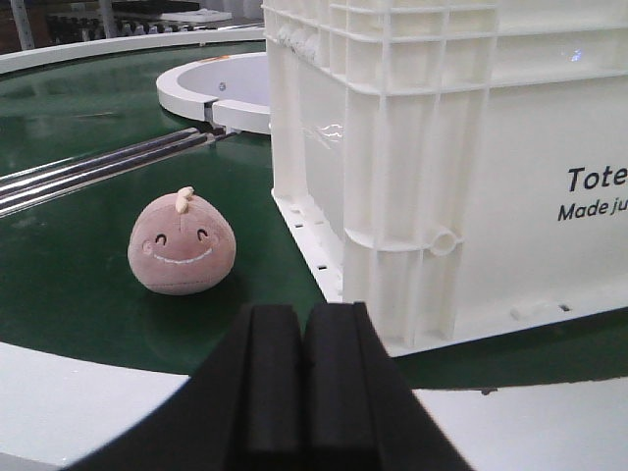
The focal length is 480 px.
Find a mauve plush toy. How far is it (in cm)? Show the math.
Pixel: (182, 245)
Opposite edges: (143, 284), (217, 210)
Size in the image = √((217 − 143)² + (284 − 210)²) = 105 px
True size ≈ 7.8 cm
Depth = focal length × true size / size in the image = 480 × 7.8 / 105 = 35.7 cm
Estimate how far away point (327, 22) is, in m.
0.301
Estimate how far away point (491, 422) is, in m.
0.241
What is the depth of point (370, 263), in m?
0.292
